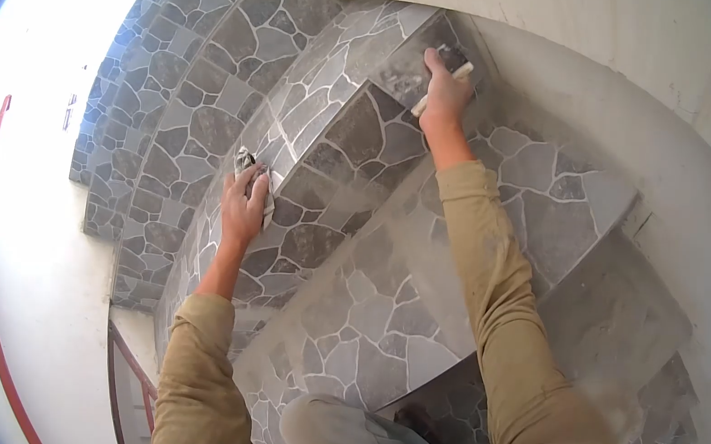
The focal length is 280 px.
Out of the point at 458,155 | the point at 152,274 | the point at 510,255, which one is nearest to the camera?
the point at 510,255

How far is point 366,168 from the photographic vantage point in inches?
19.70

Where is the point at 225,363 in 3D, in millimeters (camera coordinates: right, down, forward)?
(-179, 189, 316)

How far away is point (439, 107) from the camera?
34.0 centimetres

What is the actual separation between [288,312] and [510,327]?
56.7 centimetres

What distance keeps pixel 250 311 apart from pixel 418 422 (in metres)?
0.50

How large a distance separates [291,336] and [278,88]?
24.18 inches

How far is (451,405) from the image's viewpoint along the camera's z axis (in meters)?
0.55

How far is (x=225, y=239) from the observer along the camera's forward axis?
42.3 centimetres

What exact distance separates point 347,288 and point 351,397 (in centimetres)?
23.3

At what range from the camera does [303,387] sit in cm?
58.5

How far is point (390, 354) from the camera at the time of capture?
46.8cm

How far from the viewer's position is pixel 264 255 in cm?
53.2

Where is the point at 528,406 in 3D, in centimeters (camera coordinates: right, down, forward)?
(14.4, 15.4, 16.3)

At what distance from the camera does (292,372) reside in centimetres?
62.5

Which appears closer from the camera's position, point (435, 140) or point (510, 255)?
point (510, 255)

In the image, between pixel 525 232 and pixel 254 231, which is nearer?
pixel 525 232

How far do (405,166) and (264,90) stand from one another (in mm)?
405

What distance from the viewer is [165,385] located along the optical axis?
0.23m

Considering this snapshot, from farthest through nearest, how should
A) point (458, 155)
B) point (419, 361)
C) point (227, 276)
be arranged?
point (419, 361), point (227, 276), point (458, 155)

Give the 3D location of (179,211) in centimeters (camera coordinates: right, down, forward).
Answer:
(-53.7, -3.5, 73.5)

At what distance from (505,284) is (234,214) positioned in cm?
40.4
